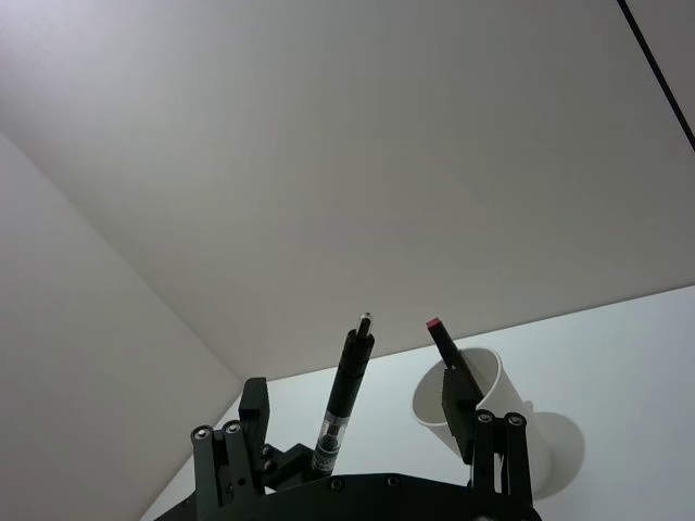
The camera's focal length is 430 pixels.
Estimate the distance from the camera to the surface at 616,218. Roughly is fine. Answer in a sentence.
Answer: Looking through the camera, the surface at 616,218 is about 48 cm away.
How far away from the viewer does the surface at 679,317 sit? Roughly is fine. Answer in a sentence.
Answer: Measured from the camera, the surface at 679,317 is 48 cm away.
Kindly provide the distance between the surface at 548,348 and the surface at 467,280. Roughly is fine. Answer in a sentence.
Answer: The straight-line distance between the surface at 548,348 and the surface at 467,280 is 14 cm.
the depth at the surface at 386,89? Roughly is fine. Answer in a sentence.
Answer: The camera sees the surface at 386,89 at a depth of 53 cm.
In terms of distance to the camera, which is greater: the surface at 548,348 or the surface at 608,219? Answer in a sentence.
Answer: Ranking the surface at 548,348 and the surface at 608,219 by depth, the farther comes out as the surface at 548,348.
